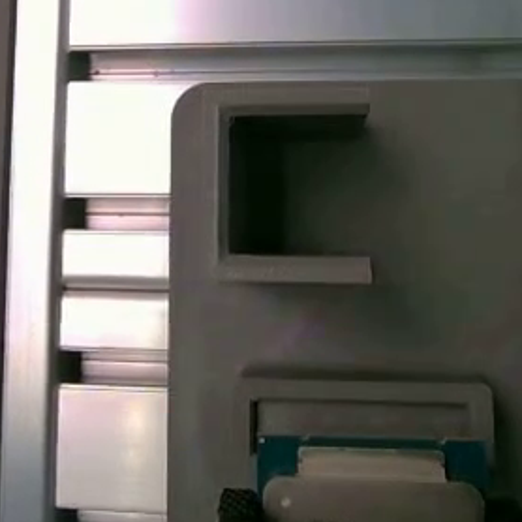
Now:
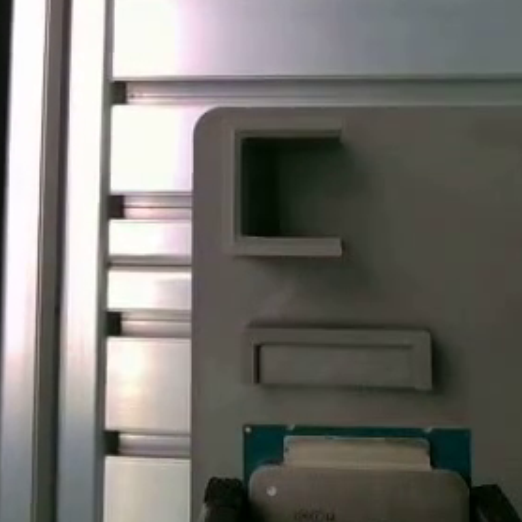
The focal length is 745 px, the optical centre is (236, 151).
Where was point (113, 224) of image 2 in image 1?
[69, 236]
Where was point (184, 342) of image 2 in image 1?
[160, 393]
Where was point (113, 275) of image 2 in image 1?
[68, 302]
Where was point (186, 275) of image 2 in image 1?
[162, 304]
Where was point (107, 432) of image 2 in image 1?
[60, 510]
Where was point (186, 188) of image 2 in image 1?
[163, 189]
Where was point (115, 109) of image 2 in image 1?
[72, 87]
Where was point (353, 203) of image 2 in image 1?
[383, 209]
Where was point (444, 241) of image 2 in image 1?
[505, 259]
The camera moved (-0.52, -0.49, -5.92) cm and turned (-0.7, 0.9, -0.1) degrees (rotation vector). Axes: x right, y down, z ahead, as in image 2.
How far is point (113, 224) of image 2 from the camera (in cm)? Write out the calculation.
Match in image 1: (69, 236)
Lens distortion: small
Corrected for the turn = (69, 236) rotated by (0.7, -0.9, 0.1) degrees = (57, 227)
Parallax in x = 57 - 113 = -56 px
Pixels from centre = 57 - 236 = -179 px
Depth = (focal length * move right - pixels from centre * move ahead) / parallax = (745 * (-0.52) - (-179) * (-5.92)) / (-56) = (-387.4 - 1059.68) / (-56) = -1447.08 / (-56) = 25.8 cm
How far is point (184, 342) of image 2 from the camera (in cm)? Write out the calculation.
Match in image 1: (160, 393)
Lens distortion: small
Corrected for the turn = (160, 393) rotated by (0.7, -0.9, 0.1) degrees = (148, 383)
Parallax in y = 383 - 342 = 41 px
Pixels from centre = 383 - 151 = 232 px
Depth = (focal length * move down - pixels from centre * move ahead) / parallax = (745 * (-0.49) - 232 * (-5.92)) / 41 = (-365.05 - (-1373.44)) / 41 = 1008.39 / 41 = 24.6 cm
